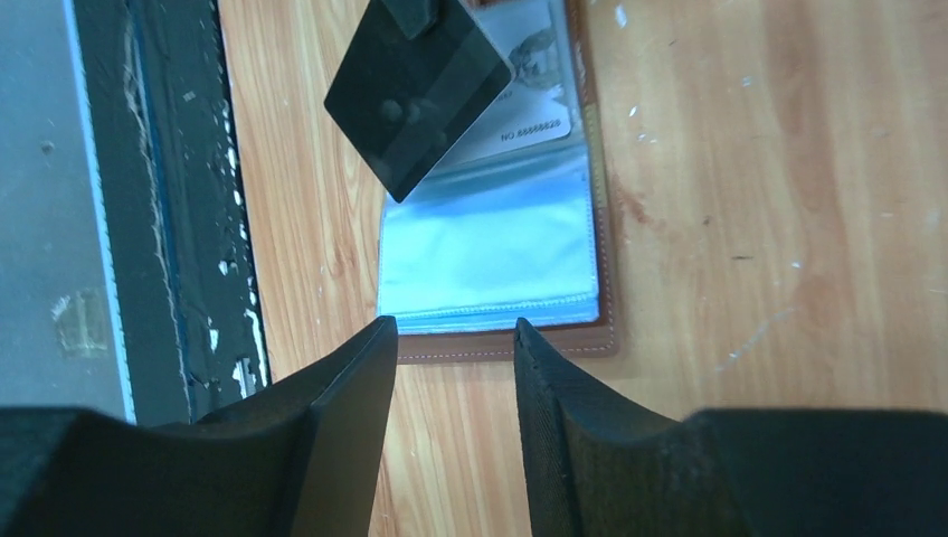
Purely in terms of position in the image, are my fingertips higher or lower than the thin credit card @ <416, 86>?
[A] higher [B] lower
B
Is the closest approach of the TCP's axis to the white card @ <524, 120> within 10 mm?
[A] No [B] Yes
A
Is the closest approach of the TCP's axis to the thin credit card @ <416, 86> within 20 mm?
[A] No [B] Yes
A
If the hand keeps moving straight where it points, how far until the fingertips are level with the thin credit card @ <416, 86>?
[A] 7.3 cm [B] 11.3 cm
A
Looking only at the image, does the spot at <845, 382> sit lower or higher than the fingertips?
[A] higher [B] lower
B
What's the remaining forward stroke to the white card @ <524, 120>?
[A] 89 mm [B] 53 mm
A
